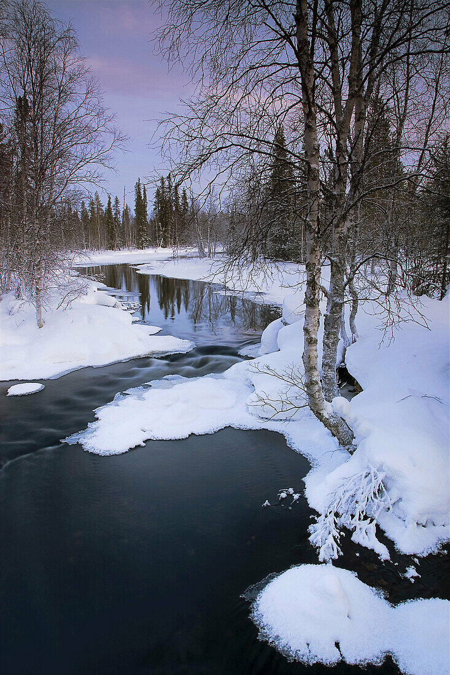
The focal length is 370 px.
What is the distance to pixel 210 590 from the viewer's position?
4027mm

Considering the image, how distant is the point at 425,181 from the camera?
23.6 feet

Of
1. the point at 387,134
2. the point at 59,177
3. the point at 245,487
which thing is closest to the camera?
the point at 245,487

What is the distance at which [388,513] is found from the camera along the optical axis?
4754 millimetres

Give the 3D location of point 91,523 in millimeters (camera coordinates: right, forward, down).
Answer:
(-1813, 5023, 2527)

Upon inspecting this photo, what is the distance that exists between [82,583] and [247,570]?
73.0 inches

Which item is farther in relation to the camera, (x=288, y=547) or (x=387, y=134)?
(x=387, y=134)

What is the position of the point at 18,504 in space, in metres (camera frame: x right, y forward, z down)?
(-3.03, 5.41, 2.44)

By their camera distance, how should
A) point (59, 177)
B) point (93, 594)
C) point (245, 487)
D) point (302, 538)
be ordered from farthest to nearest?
point (59, 177), point (245, 487), point (302, 538), point (93, 594)

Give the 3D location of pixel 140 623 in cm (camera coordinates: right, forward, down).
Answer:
(-85, 369, 286)

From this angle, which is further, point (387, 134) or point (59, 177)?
point (59, 177)

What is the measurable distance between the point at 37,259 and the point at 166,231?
5464 centimetres

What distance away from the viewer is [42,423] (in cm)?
772

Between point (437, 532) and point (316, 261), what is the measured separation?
3655 millimetres

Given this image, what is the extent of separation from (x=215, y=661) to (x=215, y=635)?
0.22 metres

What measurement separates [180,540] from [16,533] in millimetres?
2179

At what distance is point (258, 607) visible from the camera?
377 cm

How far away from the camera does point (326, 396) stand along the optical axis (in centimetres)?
595

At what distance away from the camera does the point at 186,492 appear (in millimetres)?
5656

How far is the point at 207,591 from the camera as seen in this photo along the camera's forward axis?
4012mm

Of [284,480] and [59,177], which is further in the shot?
[59,177]

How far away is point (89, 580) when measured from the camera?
4.16 m

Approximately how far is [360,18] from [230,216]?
3002 millimetres
